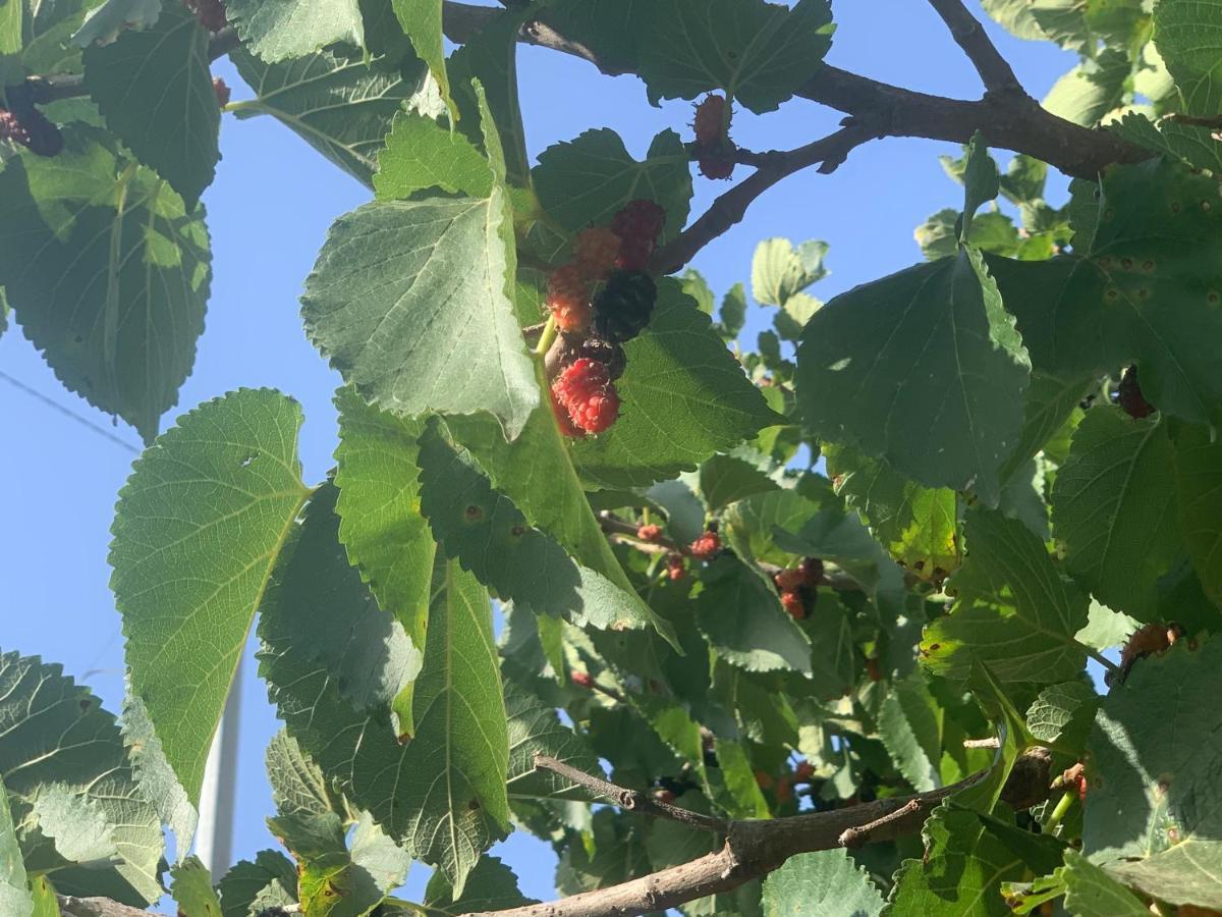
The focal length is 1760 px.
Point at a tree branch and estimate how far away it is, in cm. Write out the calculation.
Pixel: (752, 191)
Endpoints: (649, 267), (862, 124)
Apparent size = √((862 − 649)² + (267 − 124)²) = 257 px
Physical size ≈ 6.4 cm
Depth = focal length × physical size / apparent size = 1760 × 6.4 / 257 = 43.8 cm
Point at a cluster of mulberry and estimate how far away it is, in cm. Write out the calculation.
Pixel: (601, 313)
Endpoints: (572, 435), (633, 201)
Apparent size = √((633 − 572)² + (435 − 201)²) = 242 px
Physical size ≈ 5.8 cm
Depth = focal length × physical size / apparent size = 1760 × 5.8 / 242 = 42.2 cm
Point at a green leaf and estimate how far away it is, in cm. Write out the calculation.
Pixel: (209, 536)
Endpoints: (187, 796), (238, 392)
Apparent size = √((238 − 187)² + (796 − 392)²) = 407 px
Physical size ≈ 10.9 cm
Depth = focal length × physical size / apparent size = 1760 × 10.9 / 407 = 47.1 cm
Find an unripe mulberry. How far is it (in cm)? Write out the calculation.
Pixel: (588, 395)
Endpoints: (570, 366), (605, 429)
Apparent size = √((605 − 570)² + (429 − 366)²) = 72 px
Physical size ≈ 1.7 cm
Depth = focal length × physical size / apparent size = 1760 × 1.7 / 72 = 41.6 cm
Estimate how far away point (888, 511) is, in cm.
47.5
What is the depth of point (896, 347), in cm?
42.2
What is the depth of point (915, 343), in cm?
41.8
